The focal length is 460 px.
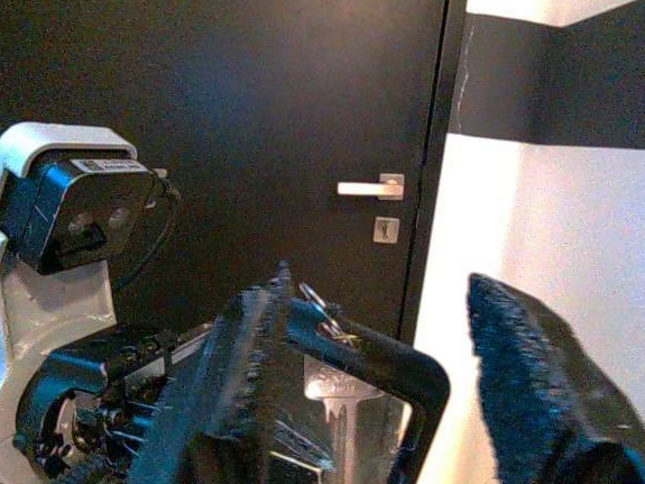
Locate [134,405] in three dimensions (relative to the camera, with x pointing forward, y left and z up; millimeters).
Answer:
(144, 59, -51)

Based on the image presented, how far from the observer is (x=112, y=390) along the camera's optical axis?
0.466 ft

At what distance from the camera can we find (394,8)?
32.46 inches

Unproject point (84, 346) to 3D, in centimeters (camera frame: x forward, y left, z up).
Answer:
(15.6, 8.0, -3.5)

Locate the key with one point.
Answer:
(331, 404)

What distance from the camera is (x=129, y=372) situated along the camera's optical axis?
0.15 m

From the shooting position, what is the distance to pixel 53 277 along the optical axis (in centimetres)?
16.6

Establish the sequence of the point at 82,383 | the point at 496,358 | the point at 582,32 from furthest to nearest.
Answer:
the point at 582,32, the point at 82,383, the point at 496,358

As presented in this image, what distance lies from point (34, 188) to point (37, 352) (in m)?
0.06

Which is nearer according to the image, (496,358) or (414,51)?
(496,358)

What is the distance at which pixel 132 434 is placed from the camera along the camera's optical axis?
13.5 centimetres

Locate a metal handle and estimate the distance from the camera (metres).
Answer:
(370,185), 0.879 metres

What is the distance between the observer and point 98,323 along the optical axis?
0.576 ft

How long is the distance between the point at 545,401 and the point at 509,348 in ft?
0.04

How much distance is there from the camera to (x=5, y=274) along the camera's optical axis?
6.14 inches

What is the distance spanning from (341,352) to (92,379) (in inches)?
3.24

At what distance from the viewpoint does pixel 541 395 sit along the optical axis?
0.07 m

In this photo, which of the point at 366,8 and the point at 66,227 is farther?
the point at 366,8

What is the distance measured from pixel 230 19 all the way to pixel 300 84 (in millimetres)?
166
